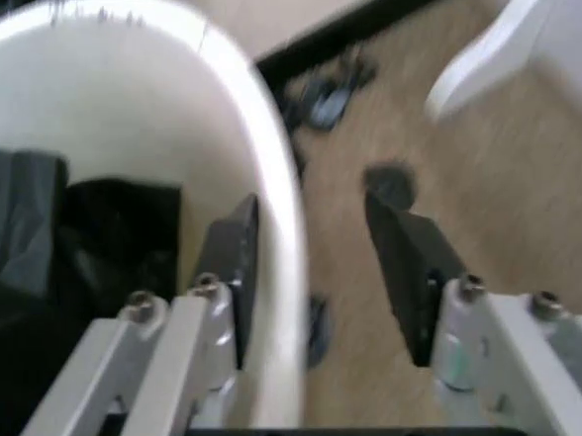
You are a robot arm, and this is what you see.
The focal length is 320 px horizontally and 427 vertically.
point <334, 66> z-depth (cm): 48
point <540, 216> z-depth (cm): 36
depth at point <128, 69> (cm): 16
point <474, 183> to point <321, 342> dist (cm): 23
measured depth of point <163, 123> (cm): 17
